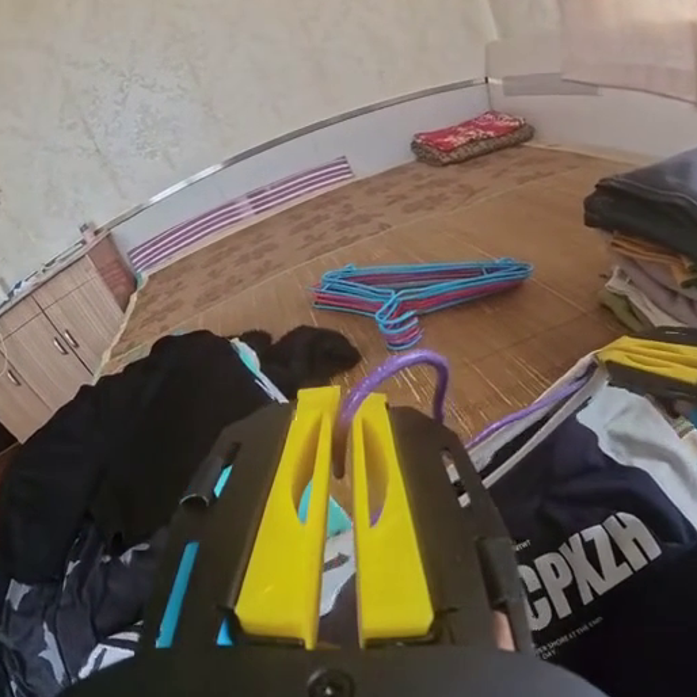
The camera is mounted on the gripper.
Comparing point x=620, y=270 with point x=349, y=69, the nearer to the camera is point x=620, y=270.
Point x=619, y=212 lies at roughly 46 cm from the camera.
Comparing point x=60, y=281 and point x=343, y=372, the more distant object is point x=60, y=281.
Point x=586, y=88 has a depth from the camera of 133 cm.
